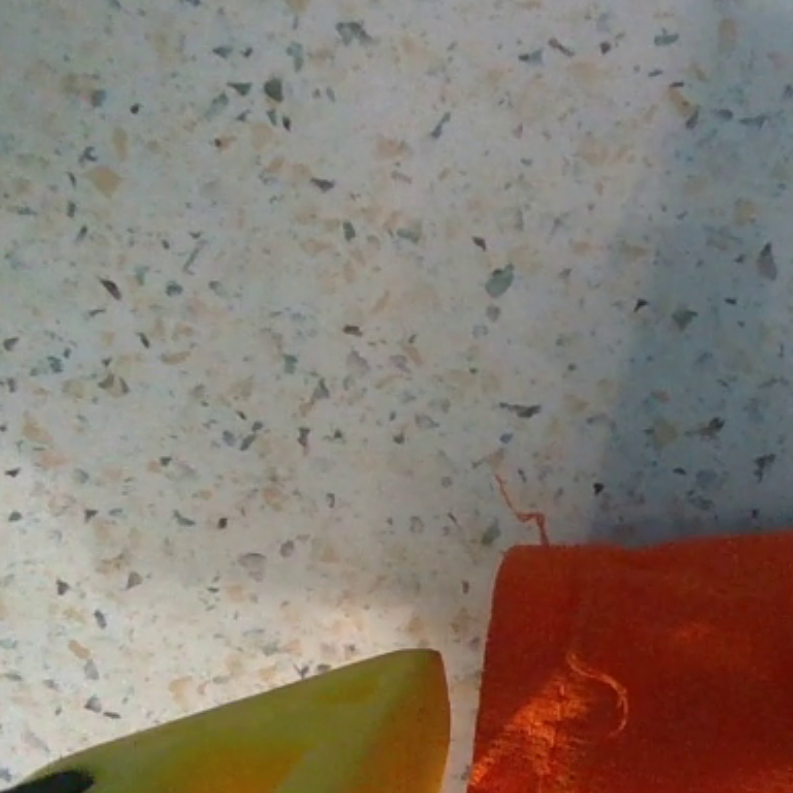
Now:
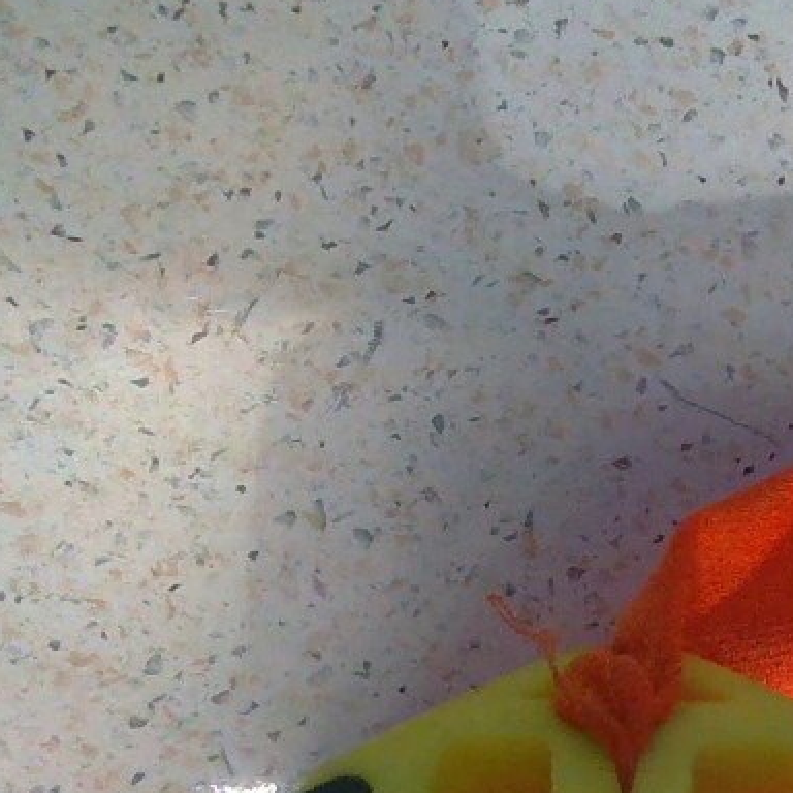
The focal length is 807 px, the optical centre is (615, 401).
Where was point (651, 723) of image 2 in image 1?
on the gripper
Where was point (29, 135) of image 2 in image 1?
[64, 586]
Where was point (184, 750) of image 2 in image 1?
out of view
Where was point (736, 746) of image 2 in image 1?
on the gripper
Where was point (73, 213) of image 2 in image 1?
[112, 683]
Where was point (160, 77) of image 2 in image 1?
[221, 520]
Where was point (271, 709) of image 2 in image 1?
out of view
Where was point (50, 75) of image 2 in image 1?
[90, 514]
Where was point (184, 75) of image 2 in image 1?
[252, 518]
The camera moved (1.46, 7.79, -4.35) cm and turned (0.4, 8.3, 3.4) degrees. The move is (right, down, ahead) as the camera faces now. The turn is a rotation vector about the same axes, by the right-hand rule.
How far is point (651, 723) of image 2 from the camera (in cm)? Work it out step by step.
Match in image 1: it moves with the camera, so can't triangulate
Estimated depth ≈ 7.2 cm
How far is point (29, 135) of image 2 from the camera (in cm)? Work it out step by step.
Match in image 1: (64, 586)
Lens distortion: too large to triangulate
Estimated depth ≈ 14.0 cm
